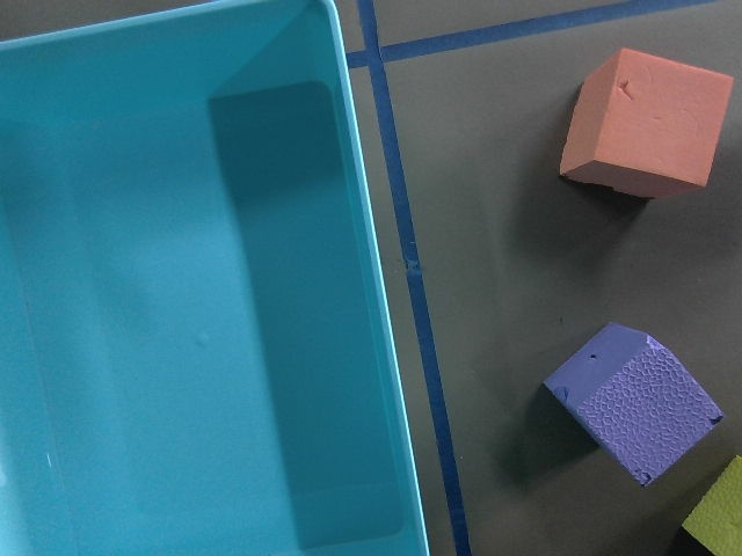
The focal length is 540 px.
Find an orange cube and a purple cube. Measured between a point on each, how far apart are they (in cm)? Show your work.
Orange cube: pixel (647, 118), depth ≈ 28.7 cm
Purple cube: pixel (624, 385), depth ≈ 29.6 cm
Difference in the image plane ≈ 14.4 cm
Depth difference = 29.6 − 28.7 = 0.9 cm
Distance = √(difference in the image plane² + depth difference²) = √(14.4² + 0.9²) = 14.4 cm
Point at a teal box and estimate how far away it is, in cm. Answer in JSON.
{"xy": [202, 394], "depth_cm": 35.2}
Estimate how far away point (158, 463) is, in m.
0.355
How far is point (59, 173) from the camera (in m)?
0.343
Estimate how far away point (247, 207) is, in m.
0.345
